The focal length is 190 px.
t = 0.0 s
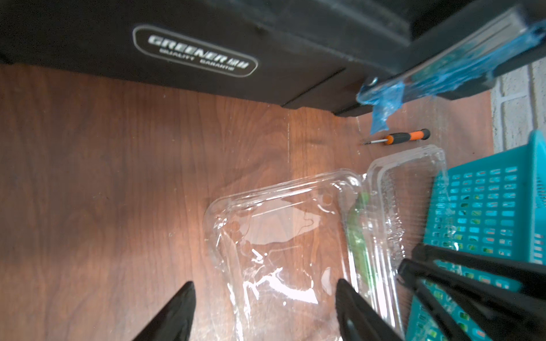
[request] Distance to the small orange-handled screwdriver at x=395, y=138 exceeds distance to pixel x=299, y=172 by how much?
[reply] Close to 6.5 cm.
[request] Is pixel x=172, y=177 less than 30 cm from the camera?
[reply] yes
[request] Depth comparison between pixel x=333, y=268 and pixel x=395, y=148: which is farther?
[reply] Probably pixel x=395, y=148.
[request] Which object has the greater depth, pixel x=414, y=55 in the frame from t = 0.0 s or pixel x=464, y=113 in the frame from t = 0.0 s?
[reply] Pixel x=464, y=113 in the frame from t = 0.0 s, by depth.
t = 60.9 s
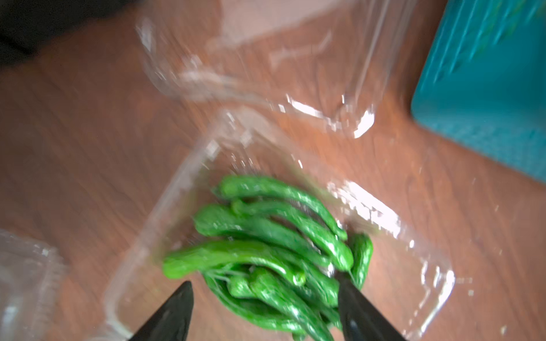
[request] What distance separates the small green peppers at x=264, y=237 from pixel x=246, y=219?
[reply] Estimated: 1.8 cm.
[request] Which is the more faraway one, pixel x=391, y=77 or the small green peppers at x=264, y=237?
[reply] The more distant is pixel x=391, y=77.
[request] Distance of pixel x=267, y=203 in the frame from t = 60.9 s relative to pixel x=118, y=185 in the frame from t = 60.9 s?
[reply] Just about 11.6 cm.
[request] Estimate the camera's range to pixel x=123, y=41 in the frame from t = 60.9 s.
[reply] Depth: 14.0 cm.
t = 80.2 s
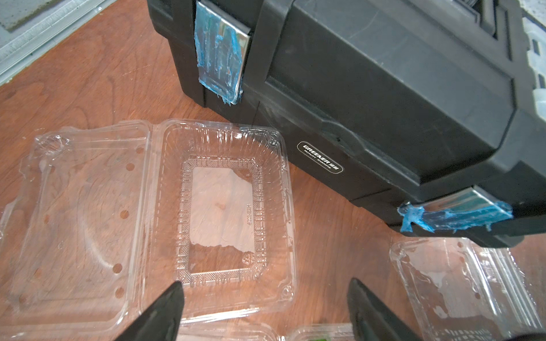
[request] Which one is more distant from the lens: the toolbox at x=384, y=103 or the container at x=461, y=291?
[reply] The container is deeper.
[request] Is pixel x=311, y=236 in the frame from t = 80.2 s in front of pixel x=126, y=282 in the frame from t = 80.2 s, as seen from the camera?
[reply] no
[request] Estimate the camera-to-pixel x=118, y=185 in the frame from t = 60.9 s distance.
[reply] Close to 14.5 cm.
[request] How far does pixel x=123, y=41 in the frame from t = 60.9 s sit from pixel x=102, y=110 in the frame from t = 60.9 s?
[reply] About 5.0 cm apart.
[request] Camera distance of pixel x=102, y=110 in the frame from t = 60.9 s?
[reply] About 14.1 cm.
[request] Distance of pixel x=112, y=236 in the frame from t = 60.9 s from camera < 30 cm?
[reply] yes
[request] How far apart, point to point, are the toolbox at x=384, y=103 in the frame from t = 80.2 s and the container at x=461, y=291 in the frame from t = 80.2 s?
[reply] About 32.2 cm.
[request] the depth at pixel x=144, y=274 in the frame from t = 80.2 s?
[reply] Approximately 19.0 cm.
